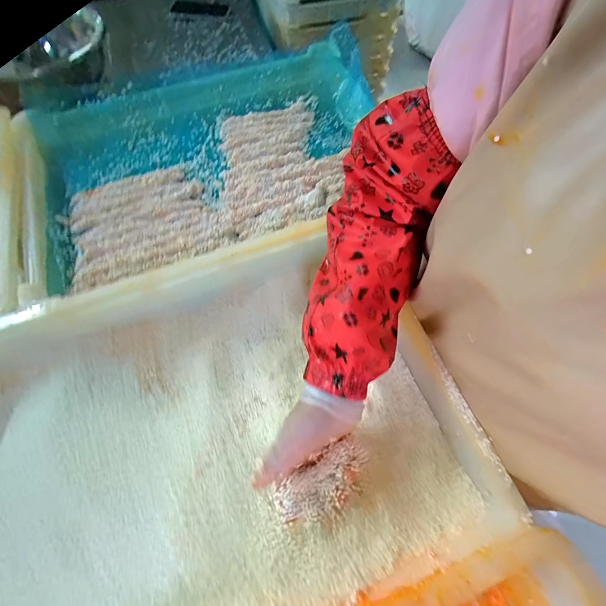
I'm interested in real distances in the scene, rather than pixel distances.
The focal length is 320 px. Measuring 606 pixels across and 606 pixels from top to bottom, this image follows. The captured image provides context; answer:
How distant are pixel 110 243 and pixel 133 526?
36.8 cm

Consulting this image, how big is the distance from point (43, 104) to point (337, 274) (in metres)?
0.656

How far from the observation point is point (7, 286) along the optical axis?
0.408m

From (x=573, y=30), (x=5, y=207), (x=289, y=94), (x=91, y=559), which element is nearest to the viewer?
(x=573, y=30)

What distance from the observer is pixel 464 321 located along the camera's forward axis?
9.89 inches

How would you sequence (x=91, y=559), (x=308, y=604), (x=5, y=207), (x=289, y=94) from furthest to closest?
(x=289, y=94) → (x=5, y=207) → (x=91, y=559) → (x=308, y=604)

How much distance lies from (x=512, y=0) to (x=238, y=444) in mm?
461

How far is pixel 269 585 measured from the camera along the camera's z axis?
0.299 metres

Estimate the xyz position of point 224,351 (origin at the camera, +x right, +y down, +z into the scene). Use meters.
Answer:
(-0.116, 0.072, 0.467)

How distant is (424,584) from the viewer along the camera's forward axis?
0.848 feet

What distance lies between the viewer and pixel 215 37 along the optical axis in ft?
2.860

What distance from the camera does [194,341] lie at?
1.550 ft

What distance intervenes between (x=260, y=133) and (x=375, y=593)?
2.114 feet

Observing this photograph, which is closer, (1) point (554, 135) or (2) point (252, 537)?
(1) point (554, 135)

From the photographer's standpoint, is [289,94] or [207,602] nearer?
[207,602]

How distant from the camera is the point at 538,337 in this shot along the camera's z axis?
0.177 metres

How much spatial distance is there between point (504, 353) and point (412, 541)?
0.763 ft

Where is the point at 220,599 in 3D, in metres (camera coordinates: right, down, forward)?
(-0.079, 0.281, 0.299)

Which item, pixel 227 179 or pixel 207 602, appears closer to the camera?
pixel 207 602

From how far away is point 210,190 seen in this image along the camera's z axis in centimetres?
52.0

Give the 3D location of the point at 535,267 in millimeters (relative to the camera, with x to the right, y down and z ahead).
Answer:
(128, -19, 173)

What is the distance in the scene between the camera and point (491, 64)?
0.194m

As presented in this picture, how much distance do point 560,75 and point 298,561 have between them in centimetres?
42.6
